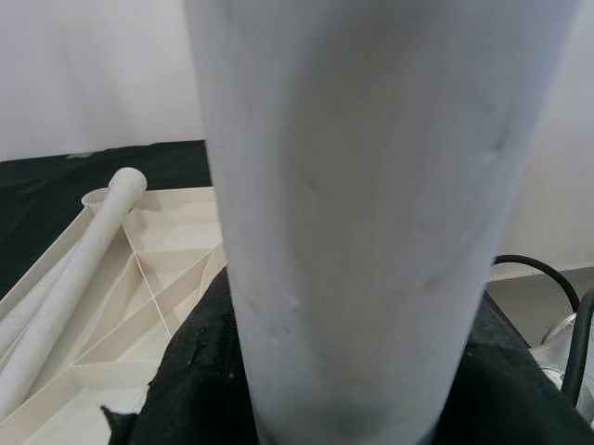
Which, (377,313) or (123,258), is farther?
(123,258)

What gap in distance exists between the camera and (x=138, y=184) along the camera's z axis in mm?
559

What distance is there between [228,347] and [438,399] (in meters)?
0.038

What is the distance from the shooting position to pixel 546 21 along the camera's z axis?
0.154ft

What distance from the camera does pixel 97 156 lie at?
820 millimetres

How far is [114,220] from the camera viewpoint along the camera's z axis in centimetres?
50.3

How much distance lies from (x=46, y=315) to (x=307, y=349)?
0.417m

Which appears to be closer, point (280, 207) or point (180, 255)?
point (280, 207)

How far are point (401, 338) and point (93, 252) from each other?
47.4cm

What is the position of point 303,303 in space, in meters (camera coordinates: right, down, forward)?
(0.001, 0.013, 0.061)

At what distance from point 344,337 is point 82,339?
0.404 metres

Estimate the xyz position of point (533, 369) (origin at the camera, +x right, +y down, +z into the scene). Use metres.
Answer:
(0.040, 0.025, 0.065)

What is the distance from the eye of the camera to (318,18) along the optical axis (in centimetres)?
4.6

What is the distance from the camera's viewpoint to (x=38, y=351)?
0.357m

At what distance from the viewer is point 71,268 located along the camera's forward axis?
1.410 feet

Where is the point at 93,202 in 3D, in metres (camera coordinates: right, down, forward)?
(-0.325, -0.031, 0.598)

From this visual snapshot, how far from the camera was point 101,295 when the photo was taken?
428 millimetres

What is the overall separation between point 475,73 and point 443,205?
18mm

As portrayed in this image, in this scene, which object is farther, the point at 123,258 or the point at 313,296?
the point at 123,258

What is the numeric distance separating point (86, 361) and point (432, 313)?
390mm

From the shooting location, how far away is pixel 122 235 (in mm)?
508
